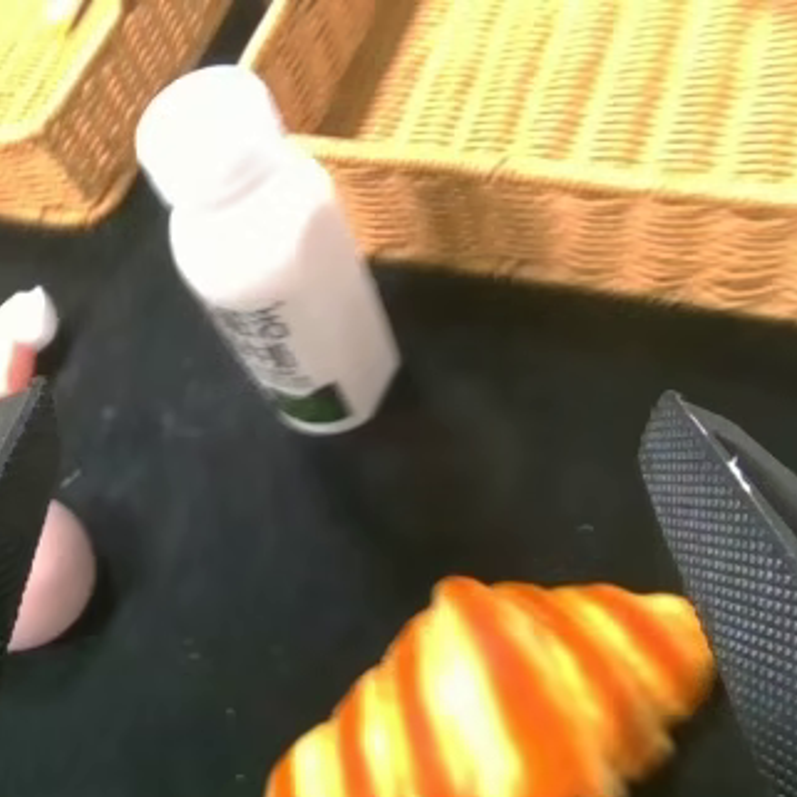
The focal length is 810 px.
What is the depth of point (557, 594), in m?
0.255
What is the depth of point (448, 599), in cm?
25.7
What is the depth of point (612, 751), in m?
0.225
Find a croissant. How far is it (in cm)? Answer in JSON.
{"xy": [480, 748], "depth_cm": 22.5}
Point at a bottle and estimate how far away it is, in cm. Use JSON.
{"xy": [271, 261], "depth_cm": 24.7}
